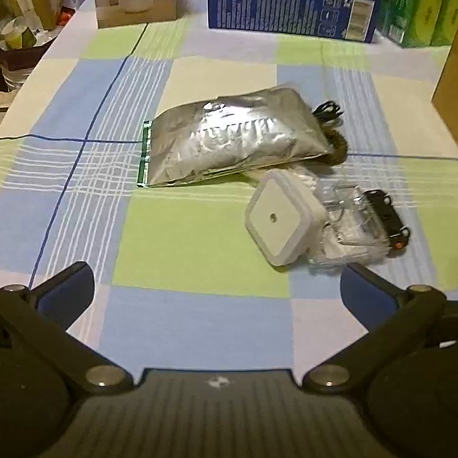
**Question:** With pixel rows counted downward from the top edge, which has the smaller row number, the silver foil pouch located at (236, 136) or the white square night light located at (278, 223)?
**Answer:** the silver foil pouch

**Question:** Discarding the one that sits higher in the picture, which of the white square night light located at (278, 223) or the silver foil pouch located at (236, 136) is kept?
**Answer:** the white square night light

